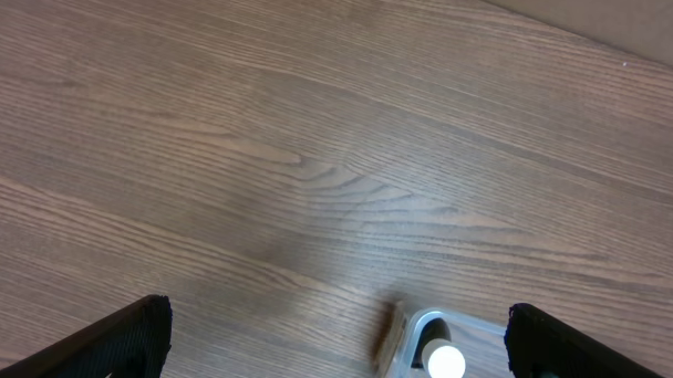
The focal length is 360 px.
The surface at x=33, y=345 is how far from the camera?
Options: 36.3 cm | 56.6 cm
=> 36.3 cm
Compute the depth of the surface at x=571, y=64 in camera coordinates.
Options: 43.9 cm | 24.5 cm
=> 43.9 cm
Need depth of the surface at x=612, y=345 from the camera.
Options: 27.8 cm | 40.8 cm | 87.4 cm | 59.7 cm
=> 40.8 cm
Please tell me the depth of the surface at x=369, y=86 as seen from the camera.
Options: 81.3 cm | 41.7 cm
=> 41.7 cm
